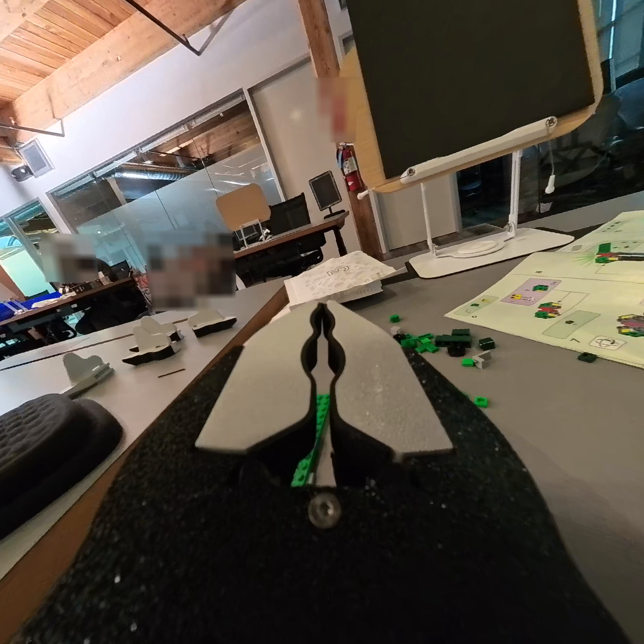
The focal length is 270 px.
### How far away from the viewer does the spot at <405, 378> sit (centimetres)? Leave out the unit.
8.4

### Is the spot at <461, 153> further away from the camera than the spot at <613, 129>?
no

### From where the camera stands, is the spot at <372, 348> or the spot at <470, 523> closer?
spot at <470, 523>

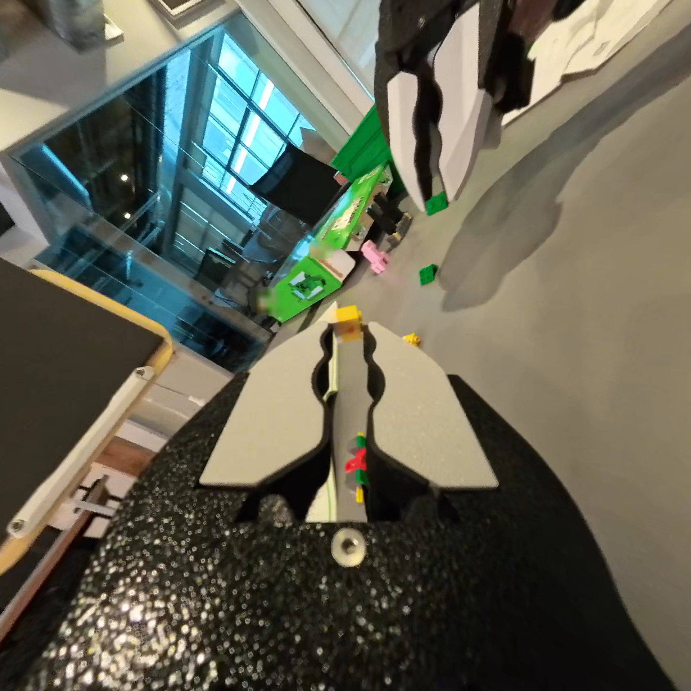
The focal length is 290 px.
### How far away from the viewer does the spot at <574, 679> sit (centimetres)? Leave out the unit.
3.7

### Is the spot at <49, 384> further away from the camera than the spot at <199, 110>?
no

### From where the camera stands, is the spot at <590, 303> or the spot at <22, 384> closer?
spot at <590, 303>

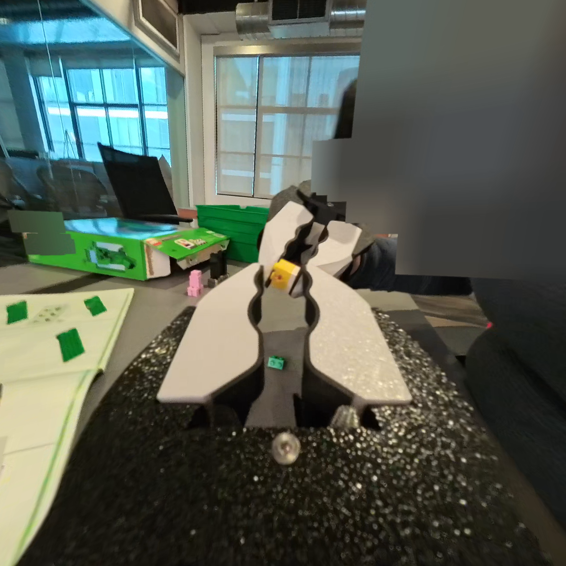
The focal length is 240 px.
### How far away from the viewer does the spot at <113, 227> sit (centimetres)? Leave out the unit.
50.5

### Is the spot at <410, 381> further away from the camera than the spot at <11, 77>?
no

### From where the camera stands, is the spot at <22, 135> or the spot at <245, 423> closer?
spot at <245, 423>

